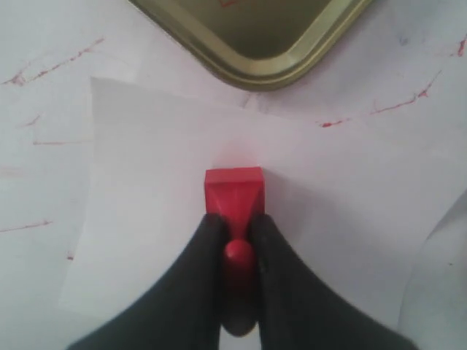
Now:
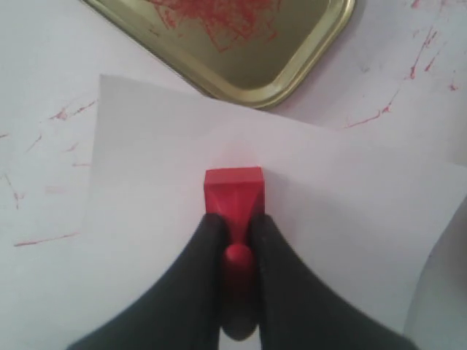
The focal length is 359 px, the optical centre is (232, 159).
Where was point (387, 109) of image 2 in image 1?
[424, 92]
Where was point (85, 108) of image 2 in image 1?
[47, 72]
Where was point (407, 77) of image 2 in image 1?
[454, 54]
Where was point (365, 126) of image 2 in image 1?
[396, 112]
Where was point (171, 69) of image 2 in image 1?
[159, 27]
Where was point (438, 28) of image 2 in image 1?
out of view
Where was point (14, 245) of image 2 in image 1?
out of view
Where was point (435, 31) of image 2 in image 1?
out of view
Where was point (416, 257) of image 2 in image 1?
[436, 263]
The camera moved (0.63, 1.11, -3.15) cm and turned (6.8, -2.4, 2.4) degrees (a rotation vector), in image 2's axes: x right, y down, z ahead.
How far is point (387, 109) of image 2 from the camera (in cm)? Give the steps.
Match in image 1: (424, 92)
Lens distortion: small
Corrected for the turn = (424, 92) rotated by (-6.8, 2.4, -2.4) degrees = (438, 126)
Parallax in x = 438 − 387 = 51 px
Pixels from centre = 438 − 232 = 206 px
Depth = (focal length × move right − pixels from centre × move ahead) / parallax = (359 × 0.63 − 206 × (-3.15)) / 51 = (226.17 − (-648.9)) / 51 = 875.07 / 51 = 17.2 cm
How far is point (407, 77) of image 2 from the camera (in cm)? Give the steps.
Match in image 1: (454, 54)
Lens distortion: small
Corrected for the turn = (454, 54) rotated by (-6.8, 2.4, -2.4) degrees = (465, 87)
Parallax in x = 465 − 407 = 58 px
Pixels from centre = 465 − 232 = 233 px
Depth = (focal length × move right − pixels from centre × move ahead) / parallax = (359 × 0.63 − 233 × (-3.15)) / 58 = (226.17 − (-733.95)) / 58 = 960.12 / 58 = 16.6 cm
